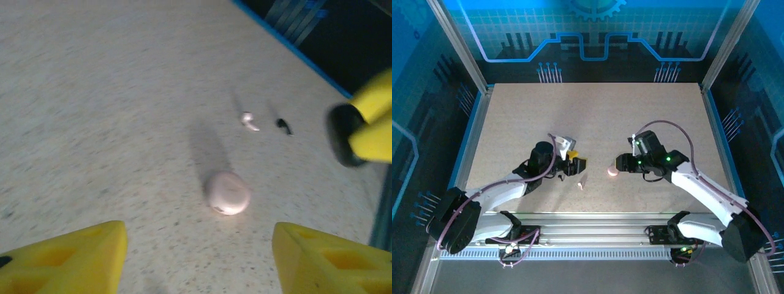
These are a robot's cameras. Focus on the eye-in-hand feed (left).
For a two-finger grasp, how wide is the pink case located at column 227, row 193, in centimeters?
4.9 cm
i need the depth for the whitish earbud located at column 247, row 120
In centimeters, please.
35.4 cm
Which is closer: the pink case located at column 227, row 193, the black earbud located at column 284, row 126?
the pink case
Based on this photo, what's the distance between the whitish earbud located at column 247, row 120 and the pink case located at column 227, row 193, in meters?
0.144 m
